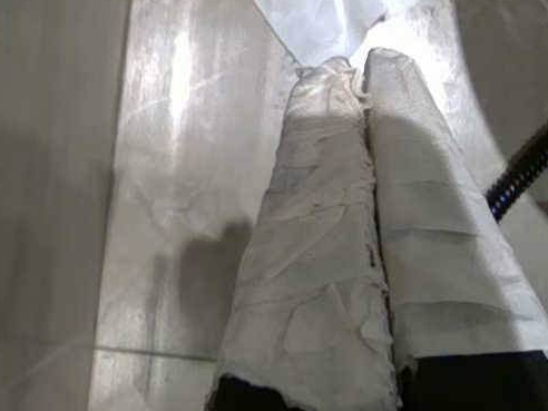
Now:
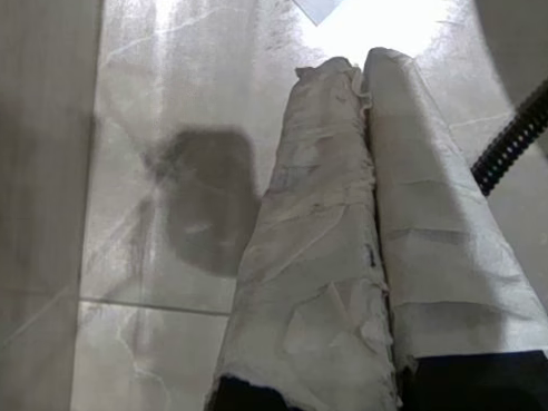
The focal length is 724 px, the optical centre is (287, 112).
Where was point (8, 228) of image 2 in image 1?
[35, 264]
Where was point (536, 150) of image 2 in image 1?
[527, 200]
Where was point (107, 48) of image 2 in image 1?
[127, 108]
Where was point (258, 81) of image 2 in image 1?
[266, 137]
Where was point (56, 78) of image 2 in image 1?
[81, 130]
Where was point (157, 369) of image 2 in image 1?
out of view
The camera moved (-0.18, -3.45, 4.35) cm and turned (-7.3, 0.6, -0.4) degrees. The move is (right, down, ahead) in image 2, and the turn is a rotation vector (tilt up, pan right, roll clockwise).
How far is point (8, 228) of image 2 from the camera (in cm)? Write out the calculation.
Same point in image 1: (35, 264)
Lens distortion: small
Corrected for the turn = (35, 264) rotated by (7.3, -0.6, 0.4) degrees = (30, 168)
Disparity in y = 168 − 228 = -60 px
Pixels from centre = 168 − 112 = 56 px
Depth = (focal length × move down − pixels from centre × move ahead) ÷ disparity = (724 × (-3.45) − 56 × 4.35) ÷ (-60) = (-2497.8 − 243.6) ÷ (-60) = -2741.4 ÷ (-60) = 45.7 cm
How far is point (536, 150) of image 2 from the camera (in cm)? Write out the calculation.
Same point in image 1: (527, 200)
Lens distortion: small
Corrected for the turn = (527, 200) rotated by (7.3, -0.6, 0.4) degrees = (517, 109)
Disparity in y = 109 − 150 = -41 px
Pixels from centre = 109 − 112 = -3 px
Depth = (focal length × move down − pixels from centre × move ahead) ÷ disparity = (724 × (-3.45) − (-3) × 4.35) ÷ (-41) = (-2497.8 − (-13.05)) ÷ (-41) = -2484.75 ÷ (-41) = 60.6 cm
